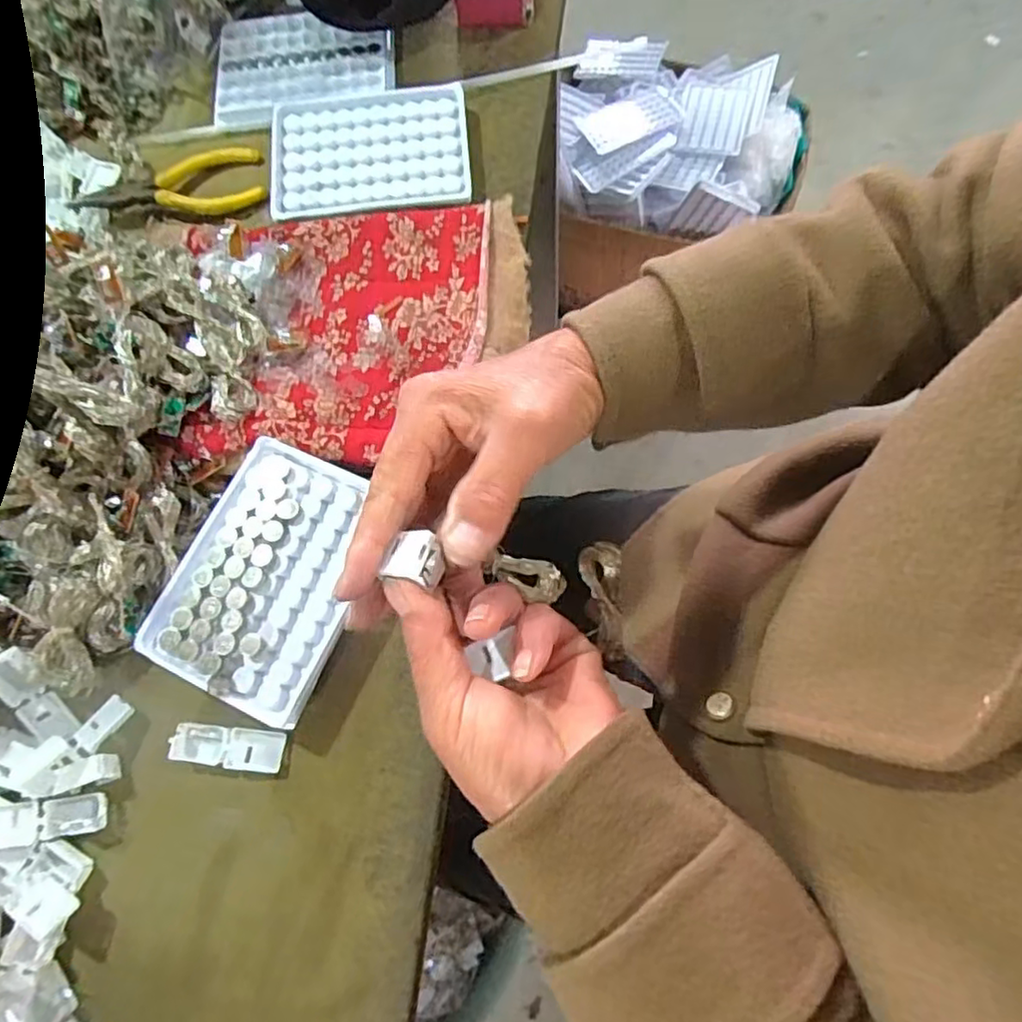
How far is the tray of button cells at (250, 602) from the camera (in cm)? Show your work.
Edges: (327, 462), (210, 696)
Actual span across the view: about 13.9 cm
Span in pixels = sqrt((327 - 210)^2 + (696 - 462)^2) = 262 px
Focal length: about 640 px
Depth = focal length * actual span / span in pixels = 640 * 13.9 / 262 = 34.0 cm
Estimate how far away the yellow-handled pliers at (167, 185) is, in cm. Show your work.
Edges: (68, 205), (263, 156)
Actual span across the view: about 13.6 cm
Span in pixels = sqrt((263 - 68)^2 + (205 - 156)^2) = 201 px
Depth = focal length * actual span / span in pixels = 640 * 13.6 / 201 = 43.3 cm
